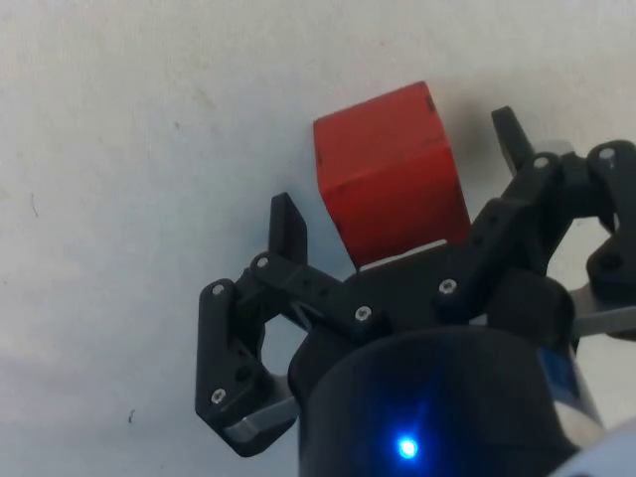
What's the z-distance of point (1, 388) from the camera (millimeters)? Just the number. 369
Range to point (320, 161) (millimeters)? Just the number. 233
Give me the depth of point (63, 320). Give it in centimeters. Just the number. 33.1
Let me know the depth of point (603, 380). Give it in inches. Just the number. 15.6
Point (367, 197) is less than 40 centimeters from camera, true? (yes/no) yes
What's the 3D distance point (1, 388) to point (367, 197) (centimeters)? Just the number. 27.6
